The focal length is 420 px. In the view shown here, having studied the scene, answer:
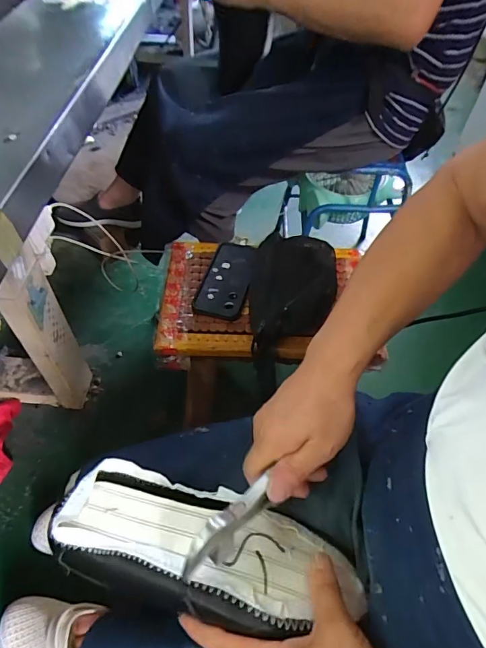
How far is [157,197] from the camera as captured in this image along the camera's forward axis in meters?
1.314

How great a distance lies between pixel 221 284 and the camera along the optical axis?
2.319 feet

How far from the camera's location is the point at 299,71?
0.977 meters

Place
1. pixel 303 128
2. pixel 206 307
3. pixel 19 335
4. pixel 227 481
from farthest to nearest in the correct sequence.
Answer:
1. pixel 303 128
2. pixel 19 335
3. pixel 206 307
4. pixel 227 481

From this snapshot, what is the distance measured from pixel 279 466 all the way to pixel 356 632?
0.121m

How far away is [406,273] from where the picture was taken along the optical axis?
37.0 centimetres

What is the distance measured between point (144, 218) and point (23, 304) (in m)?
0.729

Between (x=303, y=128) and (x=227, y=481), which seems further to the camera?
(x=303, y=128)

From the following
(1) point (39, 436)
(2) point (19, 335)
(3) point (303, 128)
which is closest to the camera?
(2) point (19, 335)

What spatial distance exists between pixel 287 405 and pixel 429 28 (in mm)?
756

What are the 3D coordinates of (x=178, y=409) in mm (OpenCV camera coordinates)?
(-175, 233, 1134)

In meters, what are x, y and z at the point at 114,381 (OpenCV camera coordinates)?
(-0.350, 0.157, 1.138)

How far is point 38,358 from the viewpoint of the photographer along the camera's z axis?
83.9 cm

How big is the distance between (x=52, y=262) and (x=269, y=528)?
2.126ft

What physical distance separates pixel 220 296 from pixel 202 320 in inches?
2.13

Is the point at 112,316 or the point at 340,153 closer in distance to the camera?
the point at 340,153

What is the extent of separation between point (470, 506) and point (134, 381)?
3.285ft

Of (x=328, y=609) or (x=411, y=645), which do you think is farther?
(x=328, y=609)

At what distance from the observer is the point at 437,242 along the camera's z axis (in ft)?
1.194

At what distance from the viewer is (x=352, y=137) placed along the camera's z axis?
876 mm

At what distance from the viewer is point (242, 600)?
0.315 m

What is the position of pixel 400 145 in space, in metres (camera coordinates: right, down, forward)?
(0.355, -0.402, 0.937)

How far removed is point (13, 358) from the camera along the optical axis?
1.038 meters
